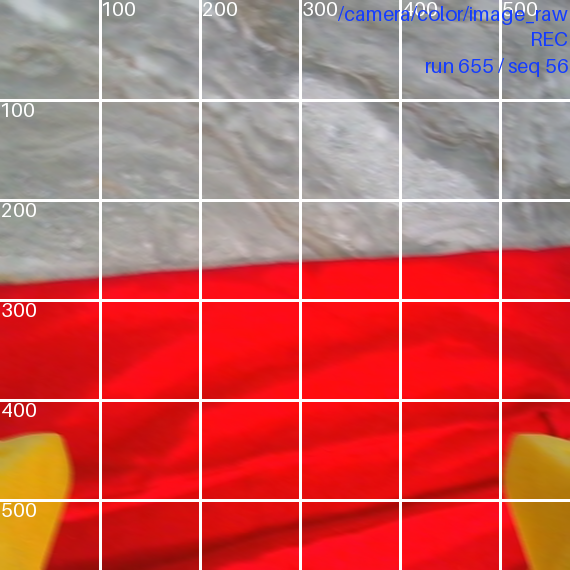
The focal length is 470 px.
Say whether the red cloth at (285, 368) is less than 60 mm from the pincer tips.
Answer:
no
